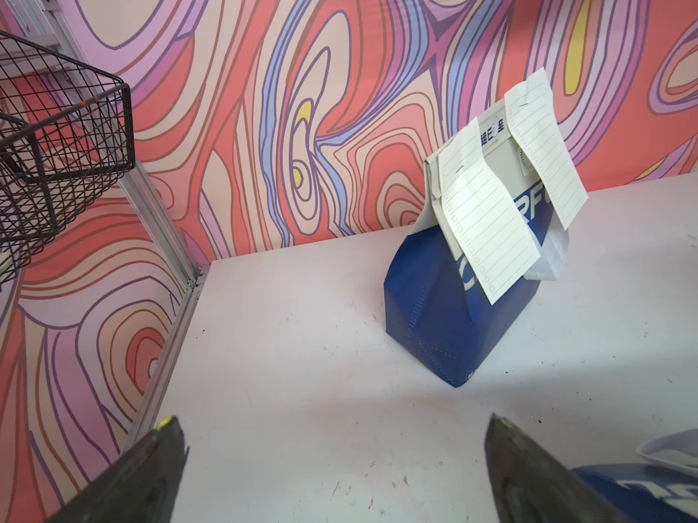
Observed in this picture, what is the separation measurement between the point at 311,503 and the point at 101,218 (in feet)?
1.492

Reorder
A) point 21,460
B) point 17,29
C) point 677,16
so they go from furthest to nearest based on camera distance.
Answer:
point 677,16 → point 17,29 → point 21,460

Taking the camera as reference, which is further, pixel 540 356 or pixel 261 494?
pixel 540 356

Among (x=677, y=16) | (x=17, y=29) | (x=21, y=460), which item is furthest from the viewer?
(x=677, y=16)

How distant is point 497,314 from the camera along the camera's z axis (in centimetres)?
32.2

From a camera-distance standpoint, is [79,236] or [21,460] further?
[79,236]

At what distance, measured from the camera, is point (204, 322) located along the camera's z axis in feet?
1.649

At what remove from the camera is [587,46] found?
506mm

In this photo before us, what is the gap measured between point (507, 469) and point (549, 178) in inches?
12.00

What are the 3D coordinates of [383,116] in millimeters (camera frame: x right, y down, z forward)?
(56, -229, 522)

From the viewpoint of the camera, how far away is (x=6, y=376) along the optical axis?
0.281m

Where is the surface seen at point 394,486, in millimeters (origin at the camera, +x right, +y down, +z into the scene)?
(44, 212, 311)

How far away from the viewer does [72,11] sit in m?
0.378

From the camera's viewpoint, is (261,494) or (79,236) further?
(79,236)

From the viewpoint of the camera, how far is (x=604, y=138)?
1.952 ft

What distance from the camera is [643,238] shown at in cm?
51.9

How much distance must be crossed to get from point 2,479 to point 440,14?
71.9cm

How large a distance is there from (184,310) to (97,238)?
19.9cm

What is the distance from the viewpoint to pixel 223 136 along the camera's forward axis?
19.60 inches

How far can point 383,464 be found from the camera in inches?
12.85

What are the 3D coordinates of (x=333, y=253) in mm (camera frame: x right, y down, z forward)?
(-32, -15, 593)

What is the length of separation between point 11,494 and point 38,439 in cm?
4.4

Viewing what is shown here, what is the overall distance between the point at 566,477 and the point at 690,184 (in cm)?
80.7
